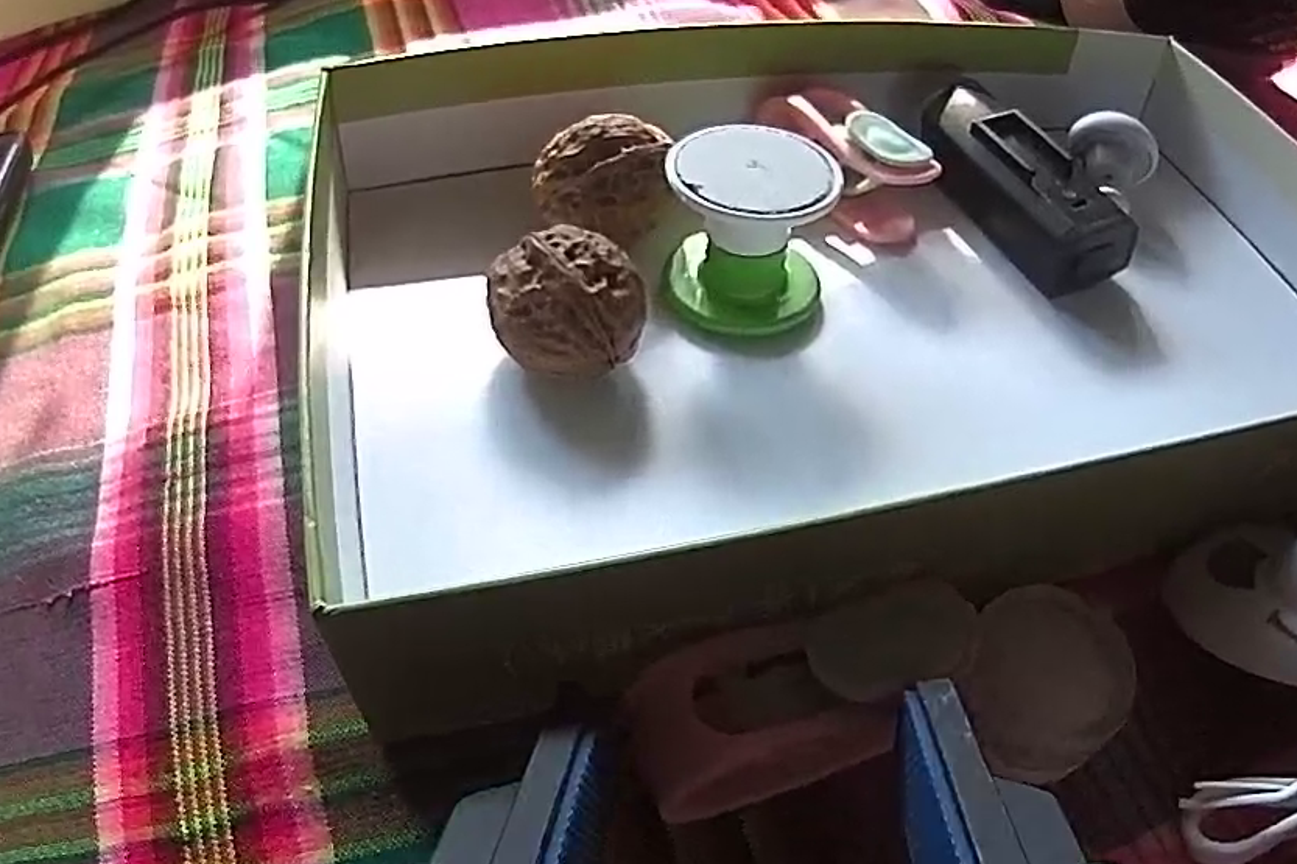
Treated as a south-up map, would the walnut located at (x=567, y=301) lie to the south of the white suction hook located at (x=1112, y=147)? no
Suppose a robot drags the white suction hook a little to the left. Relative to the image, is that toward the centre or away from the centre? toward the centre
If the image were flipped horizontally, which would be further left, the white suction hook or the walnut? the white suction hook
